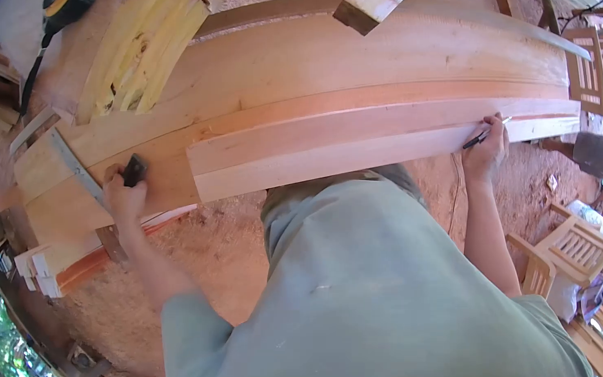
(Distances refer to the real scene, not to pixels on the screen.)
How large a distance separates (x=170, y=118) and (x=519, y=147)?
1986 millimetres

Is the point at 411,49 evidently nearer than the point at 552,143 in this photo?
Yes

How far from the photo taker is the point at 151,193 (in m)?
0.462

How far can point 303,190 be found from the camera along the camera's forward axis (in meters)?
0.465

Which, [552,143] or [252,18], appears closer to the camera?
[252,18]

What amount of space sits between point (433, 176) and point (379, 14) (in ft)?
4.435

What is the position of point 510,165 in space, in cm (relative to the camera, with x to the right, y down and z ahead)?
(152.2, -18.1, 136.4)

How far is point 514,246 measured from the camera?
1.521m

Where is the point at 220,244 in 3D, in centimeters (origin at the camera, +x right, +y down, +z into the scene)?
(-49.4, 33.3, 143.0)

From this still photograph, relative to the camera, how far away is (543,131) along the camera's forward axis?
0.403 meters

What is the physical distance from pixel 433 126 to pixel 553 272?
1.724 m

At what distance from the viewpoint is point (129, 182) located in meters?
0.432

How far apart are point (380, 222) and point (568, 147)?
1964 mm

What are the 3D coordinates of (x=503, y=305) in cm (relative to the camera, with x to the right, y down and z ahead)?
(19.3, 11.6, 16.5)

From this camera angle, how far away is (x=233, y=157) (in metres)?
0.404

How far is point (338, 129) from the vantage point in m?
0.398

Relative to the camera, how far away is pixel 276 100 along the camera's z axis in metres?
0.426

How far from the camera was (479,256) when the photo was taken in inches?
12.88

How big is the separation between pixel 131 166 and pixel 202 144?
0.590ft

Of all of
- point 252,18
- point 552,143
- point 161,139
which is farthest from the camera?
point 552,143

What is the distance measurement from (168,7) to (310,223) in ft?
1.056

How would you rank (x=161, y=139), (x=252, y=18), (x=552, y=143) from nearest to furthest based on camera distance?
(x=252, y=18), (x=161, y=139), (x=552, y=143)

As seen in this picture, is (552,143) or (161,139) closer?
(161,139)
